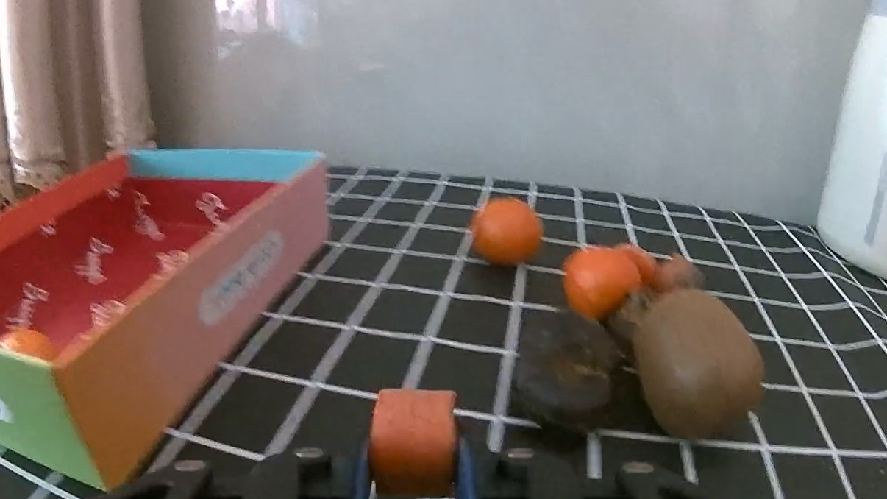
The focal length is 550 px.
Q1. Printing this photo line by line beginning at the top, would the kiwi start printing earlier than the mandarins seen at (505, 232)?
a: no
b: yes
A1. a

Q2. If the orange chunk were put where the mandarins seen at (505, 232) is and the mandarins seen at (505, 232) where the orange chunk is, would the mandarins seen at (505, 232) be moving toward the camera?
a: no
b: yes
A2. b

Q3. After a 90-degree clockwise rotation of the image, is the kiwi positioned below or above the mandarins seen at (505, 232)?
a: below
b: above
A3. a

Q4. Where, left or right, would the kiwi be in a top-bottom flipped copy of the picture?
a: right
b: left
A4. a

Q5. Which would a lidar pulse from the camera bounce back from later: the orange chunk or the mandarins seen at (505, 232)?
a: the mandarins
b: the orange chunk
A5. a

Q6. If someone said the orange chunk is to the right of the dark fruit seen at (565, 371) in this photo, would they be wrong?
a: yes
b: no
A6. a

